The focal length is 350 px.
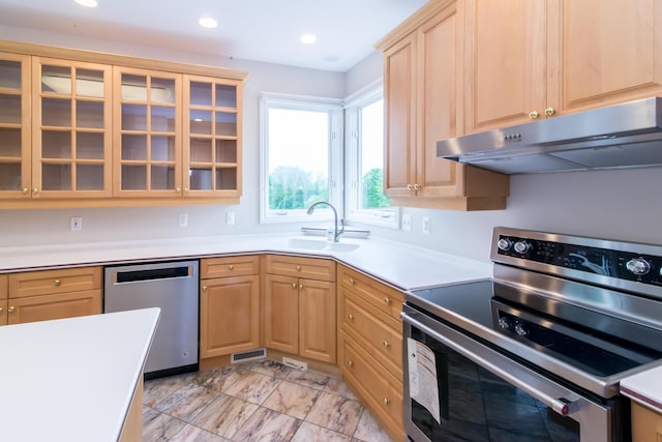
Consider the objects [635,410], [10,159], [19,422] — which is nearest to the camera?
[19,422]

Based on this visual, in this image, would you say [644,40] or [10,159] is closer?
[644,40]

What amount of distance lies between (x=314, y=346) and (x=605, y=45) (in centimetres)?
234

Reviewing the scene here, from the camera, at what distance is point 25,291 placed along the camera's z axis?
7.23 feet

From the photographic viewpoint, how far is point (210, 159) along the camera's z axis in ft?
9.75

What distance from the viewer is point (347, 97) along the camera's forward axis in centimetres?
354

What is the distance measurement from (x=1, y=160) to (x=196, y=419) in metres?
2.17

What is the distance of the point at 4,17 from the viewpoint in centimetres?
248

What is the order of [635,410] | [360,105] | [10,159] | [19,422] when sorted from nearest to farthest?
[19,422]
[635,410]
[10,159]
[360,105]

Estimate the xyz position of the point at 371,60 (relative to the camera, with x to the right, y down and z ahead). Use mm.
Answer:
(362, -1420, 3135)

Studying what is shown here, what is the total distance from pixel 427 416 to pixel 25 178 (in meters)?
2.87

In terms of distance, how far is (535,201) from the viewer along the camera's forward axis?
1.74 metres

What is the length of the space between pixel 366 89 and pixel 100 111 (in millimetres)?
2117

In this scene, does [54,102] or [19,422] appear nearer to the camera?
[19,422]

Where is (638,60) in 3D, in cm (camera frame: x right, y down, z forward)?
(93, -48, 107)

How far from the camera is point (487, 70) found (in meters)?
1.59

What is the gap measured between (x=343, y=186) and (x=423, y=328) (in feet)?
7.62

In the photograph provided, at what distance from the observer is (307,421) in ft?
6.89

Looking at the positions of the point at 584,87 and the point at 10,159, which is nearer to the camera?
the point at 584,87

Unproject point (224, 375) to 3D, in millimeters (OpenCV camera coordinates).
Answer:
(-797, 1159, 2662)

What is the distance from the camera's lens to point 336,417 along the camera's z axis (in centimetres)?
214

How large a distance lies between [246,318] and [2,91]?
2298 mm

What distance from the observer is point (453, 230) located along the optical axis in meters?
2.26
